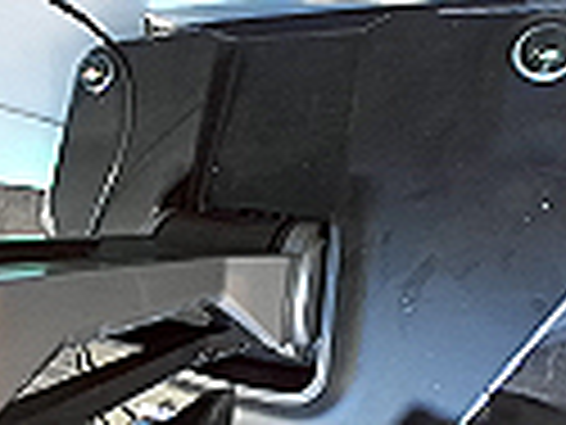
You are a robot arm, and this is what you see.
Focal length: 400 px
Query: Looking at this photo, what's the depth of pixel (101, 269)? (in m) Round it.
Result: About 0.17 meters
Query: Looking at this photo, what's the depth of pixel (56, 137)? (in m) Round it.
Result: About 0.64 meters
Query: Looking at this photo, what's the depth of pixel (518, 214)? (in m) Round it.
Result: About 0.36 meters
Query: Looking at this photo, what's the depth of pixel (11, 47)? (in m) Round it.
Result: About 0.58 meters
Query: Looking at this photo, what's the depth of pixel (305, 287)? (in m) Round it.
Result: About 0.34 meters
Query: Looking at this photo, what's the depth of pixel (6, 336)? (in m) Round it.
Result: About 0.13 meters
